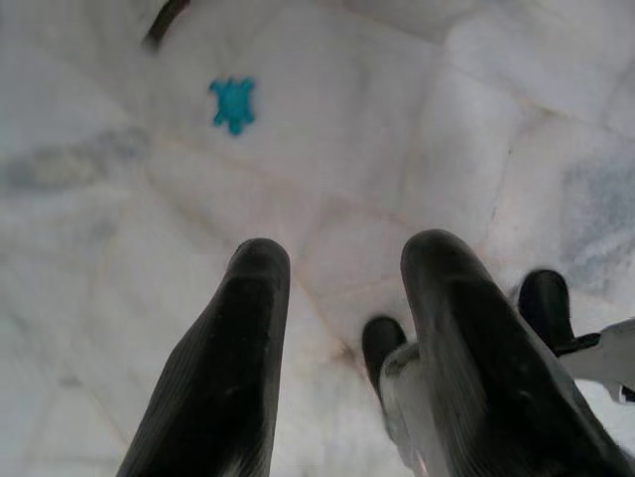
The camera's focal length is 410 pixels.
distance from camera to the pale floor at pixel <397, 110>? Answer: 62.7 cm.
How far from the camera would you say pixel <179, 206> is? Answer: Depth: 63.4 cm.
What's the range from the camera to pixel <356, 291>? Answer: It's about 61.9 cm away.
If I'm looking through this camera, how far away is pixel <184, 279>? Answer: Close to 63.2 cm.
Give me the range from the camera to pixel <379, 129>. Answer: The depth is 62.7 cm.
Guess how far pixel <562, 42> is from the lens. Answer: It's roughly 62.2 cm from the lens.
